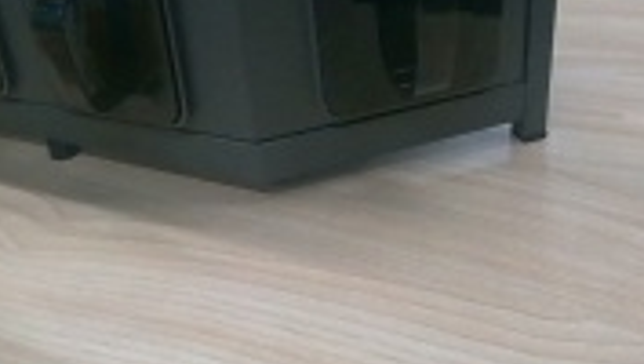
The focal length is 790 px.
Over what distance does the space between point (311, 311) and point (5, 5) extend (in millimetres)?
225

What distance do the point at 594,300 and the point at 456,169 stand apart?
10.2 centimetres

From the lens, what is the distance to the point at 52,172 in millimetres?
405

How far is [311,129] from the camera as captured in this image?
0.358 m

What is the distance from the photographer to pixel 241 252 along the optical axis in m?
0.329

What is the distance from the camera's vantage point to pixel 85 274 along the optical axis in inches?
12.84

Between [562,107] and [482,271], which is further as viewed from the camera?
[562,107]

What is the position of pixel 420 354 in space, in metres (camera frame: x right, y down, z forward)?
(0.034, 0.060, 0.276)

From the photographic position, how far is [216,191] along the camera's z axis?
377 mm

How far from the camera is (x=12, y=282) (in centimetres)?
32.5

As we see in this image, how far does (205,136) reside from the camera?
365 millimetres

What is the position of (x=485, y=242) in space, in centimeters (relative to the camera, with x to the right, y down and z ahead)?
(6.7, 2.5, 33.1)

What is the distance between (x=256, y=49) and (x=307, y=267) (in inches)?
3.66

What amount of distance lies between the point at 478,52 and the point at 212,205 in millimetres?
138

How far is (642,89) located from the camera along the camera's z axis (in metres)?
0.436

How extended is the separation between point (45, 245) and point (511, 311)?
0.659ft

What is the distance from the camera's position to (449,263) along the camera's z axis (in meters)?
0.319

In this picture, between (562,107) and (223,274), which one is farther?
(562,107)

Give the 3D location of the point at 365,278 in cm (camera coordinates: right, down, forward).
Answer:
(1.7, 3.8, 30.9)

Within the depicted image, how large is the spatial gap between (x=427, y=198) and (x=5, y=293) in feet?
0.614

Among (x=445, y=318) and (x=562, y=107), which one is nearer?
(x=445, y=318)
